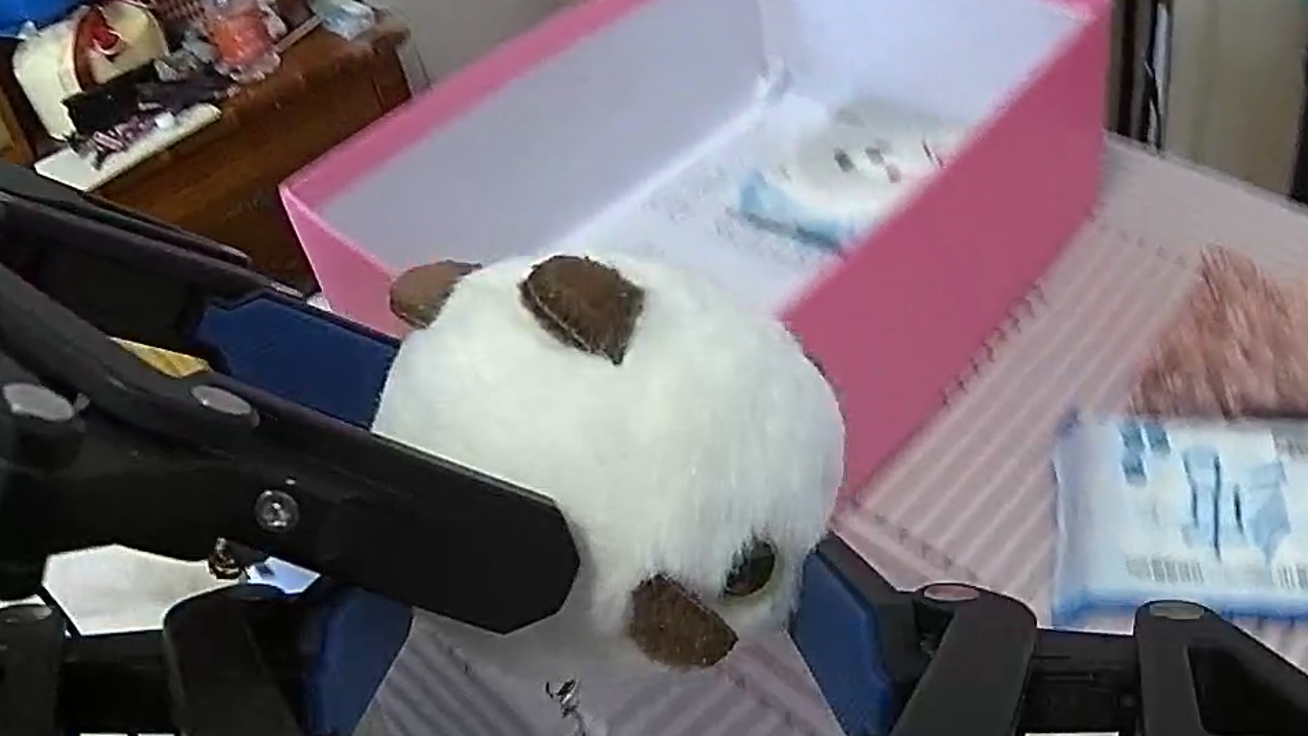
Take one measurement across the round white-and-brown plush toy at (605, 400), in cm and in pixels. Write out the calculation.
True size ≈ 5.4 cm
Edges: (595, 256), (625, 665)
Size in pixels = sqrt((625 - 595)^2 + (665 - 256)^2) = 410 px
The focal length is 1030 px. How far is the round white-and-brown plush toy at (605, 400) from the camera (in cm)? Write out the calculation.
Distance = focal length * true size / size in pixels = 1030 * 5.4 / 410 = 13.6 cm
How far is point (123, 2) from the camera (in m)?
1.142
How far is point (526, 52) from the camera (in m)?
0.440
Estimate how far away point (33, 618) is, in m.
0.088
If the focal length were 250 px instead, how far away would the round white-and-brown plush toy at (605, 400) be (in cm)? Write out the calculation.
Distance = focal length * true size / size in pixels = 250 * 5.4 / 410 = 3.3 cm
